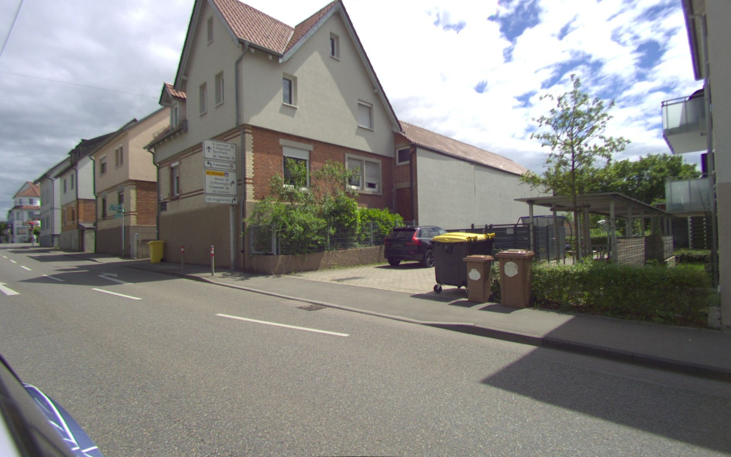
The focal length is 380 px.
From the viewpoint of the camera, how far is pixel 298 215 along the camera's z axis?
43.3 ft

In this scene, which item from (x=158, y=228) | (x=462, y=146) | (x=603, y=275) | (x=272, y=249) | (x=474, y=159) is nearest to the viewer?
(x=603, y=275)

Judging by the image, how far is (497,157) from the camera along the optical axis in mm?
32709

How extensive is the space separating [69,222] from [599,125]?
44352mm

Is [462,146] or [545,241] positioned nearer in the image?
[545,241]

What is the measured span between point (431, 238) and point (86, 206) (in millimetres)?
36877

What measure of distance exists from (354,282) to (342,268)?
160 inches

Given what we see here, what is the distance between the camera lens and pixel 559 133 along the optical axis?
341 inches

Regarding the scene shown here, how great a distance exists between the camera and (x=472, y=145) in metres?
31.8

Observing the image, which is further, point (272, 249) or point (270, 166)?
point (270, 166)

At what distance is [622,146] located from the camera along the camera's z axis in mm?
8017

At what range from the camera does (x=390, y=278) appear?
11109 millimetres

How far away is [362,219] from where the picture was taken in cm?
1680

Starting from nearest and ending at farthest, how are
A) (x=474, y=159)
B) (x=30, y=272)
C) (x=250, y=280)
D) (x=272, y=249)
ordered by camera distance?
(x=250, y=280)
(x=272, y=249)
(x=30, y=272)
(x=474, y=159)

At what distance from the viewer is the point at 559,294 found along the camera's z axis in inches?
283

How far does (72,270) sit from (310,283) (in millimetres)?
11123

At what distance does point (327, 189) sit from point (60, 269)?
463 inches

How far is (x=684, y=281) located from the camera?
5.82 m

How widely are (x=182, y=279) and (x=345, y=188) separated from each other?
6.51m

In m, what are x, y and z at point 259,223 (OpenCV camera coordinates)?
(-3.64, -0.12, 13.75)

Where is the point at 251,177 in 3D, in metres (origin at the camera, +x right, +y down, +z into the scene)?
(-4.05, -1.80, 14.25)

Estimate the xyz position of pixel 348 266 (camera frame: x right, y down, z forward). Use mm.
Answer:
(-426, 1505, 14844)
